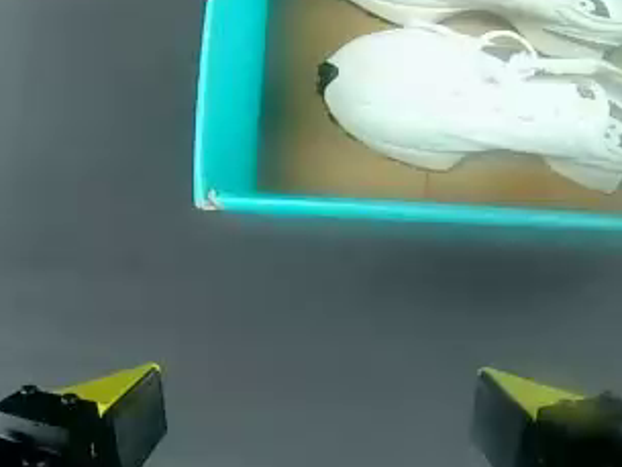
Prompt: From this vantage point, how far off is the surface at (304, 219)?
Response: about 34.5 cm

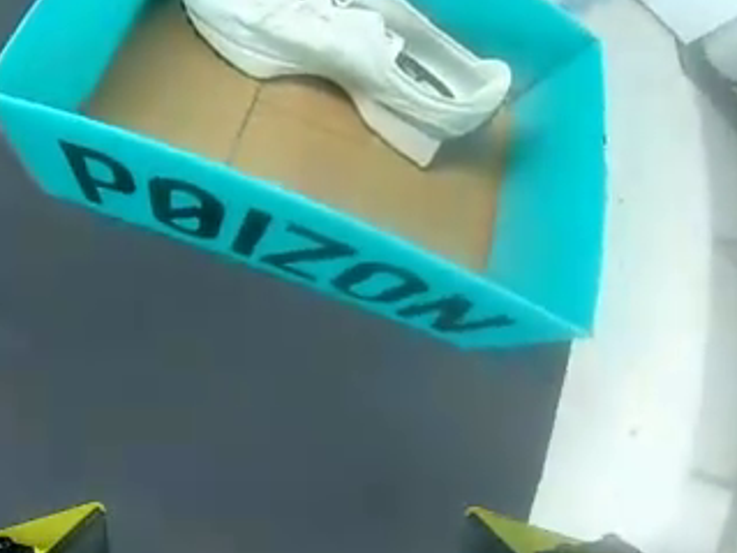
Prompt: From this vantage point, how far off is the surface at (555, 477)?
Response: about 139.6 cm

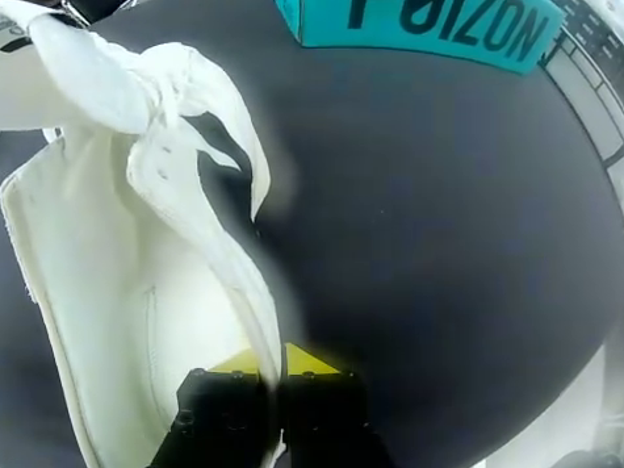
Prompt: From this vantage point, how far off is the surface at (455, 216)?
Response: about 19.9 cm

